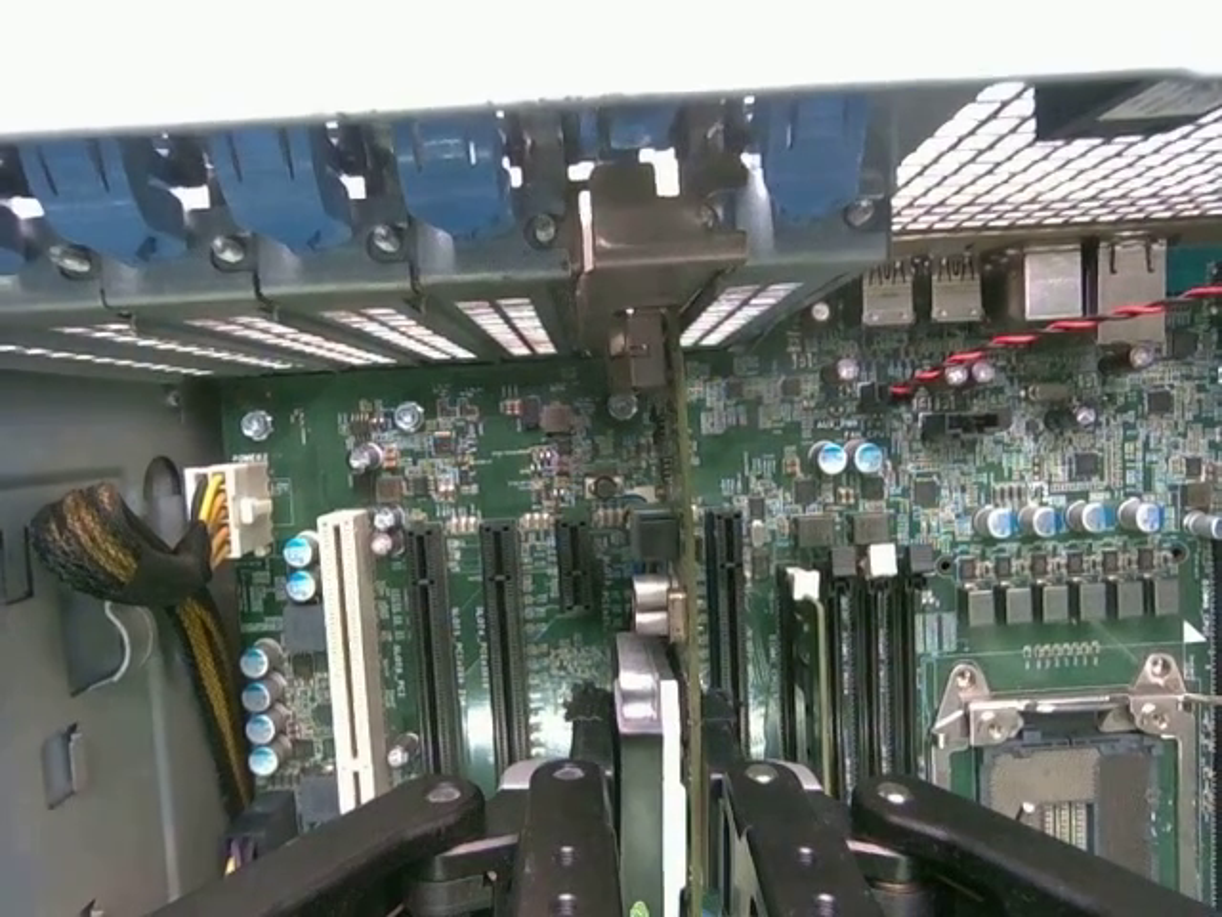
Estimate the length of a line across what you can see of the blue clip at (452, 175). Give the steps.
Actual size ~ 1.1 cm
Edges: (404, 184), (504, 167)
Apparent size = sqrt((504 - 404)**2 + (184 - 167)**2) = 101 px
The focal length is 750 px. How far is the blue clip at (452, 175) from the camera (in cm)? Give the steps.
Depth = focal length * actual size / apparent size = 750 * 1.1 / 101 = 8.2 cm
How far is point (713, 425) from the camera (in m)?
0.207
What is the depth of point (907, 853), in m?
0.098
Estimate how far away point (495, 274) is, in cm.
9.9
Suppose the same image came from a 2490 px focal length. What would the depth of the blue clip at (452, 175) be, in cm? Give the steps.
Depth = focal length * actual size / apparent size = 2490 * 1.1 / 101 = 27.1 cm
